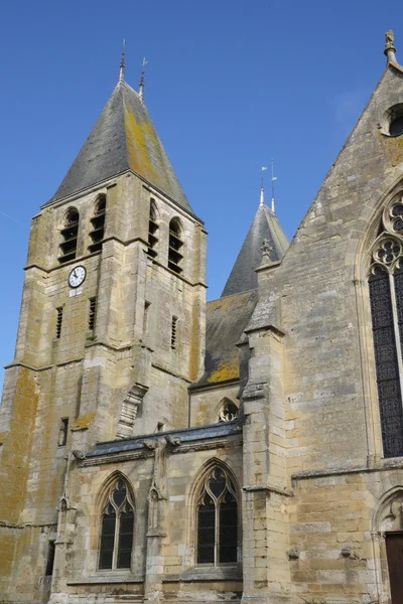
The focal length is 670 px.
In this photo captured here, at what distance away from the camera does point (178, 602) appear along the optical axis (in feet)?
45.7

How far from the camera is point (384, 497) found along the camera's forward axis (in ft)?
40.0

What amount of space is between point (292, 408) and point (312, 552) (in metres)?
2.86

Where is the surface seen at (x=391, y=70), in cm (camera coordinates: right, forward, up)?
(449, 1578, 547)

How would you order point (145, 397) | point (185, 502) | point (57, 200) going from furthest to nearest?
point (57, 200) > point (145, 397) > point (185, 502)

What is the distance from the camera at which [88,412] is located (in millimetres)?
19844

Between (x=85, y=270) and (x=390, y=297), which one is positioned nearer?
(x=390, y=297)

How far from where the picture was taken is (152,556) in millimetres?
14648

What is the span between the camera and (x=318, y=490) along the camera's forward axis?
1298cm

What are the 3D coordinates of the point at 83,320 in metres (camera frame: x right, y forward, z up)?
(-4.02, 22.66, -0.63)

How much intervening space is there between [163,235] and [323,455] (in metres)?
14.0

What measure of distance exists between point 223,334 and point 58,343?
21.6 feet

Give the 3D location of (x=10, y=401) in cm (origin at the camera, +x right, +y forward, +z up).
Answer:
(-630, 2200, -327)

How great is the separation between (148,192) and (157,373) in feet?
22.2

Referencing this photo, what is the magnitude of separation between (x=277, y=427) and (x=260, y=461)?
3.09 ft

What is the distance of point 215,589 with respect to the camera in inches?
533

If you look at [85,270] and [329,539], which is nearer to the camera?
[329,539]

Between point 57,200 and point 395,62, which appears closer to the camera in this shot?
point 395,62

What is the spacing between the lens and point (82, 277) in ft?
77.3

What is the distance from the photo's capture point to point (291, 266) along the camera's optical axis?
1537 centimetres

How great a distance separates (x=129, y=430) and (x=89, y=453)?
3.04m

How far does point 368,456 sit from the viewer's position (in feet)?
41.6

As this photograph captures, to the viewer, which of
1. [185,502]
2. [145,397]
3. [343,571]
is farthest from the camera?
[145,397]
